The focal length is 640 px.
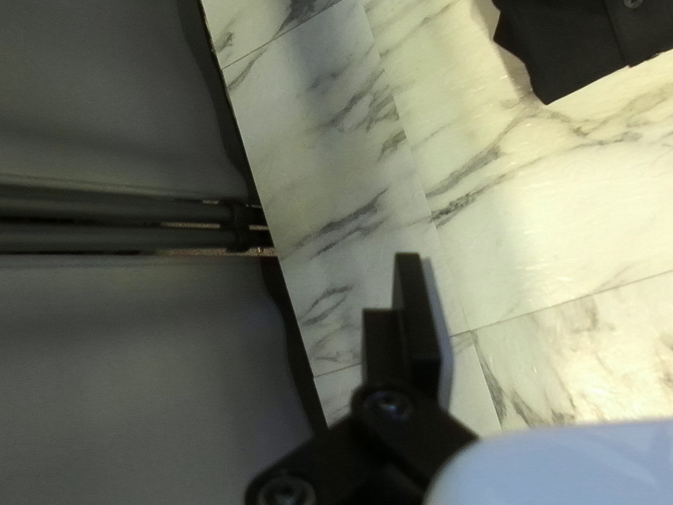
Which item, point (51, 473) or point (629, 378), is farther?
point (629, 378)

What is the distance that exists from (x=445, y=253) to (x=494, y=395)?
122mm

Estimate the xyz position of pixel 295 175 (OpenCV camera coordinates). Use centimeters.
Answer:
(-3.7, -7.0, 59.8)

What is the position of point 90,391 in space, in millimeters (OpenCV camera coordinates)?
(-160, 90, 416)

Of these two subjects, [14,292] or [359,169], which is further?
[359,169]

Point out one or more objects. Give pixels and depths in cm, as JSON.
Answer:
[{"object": "dark curtain", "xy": [64, 89], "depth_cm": 48.7}]

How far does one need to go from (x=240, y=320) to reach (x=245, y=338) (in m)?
0.017

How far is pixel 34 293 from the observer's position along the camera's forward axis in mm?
409

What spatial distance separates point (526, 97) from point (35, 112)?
0.360 metres

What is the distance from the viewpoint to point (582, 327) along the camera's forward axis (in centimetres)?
48.6

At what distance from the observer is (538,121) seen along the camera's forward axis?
0.501 meters

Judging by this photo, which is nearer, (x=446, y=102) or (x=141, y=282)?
(x=141, y=282)

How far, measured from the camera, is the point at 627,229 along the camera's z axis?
18.57 inches

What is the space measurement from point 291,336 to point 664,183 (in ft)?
1.114

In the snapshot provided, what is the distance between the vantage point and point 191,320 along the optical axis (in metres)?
0.521

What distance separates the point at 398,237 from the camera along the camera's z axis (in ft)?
1.813

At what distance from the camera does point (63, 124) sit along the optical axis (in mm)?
471

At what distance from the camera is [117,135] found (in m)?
0.516
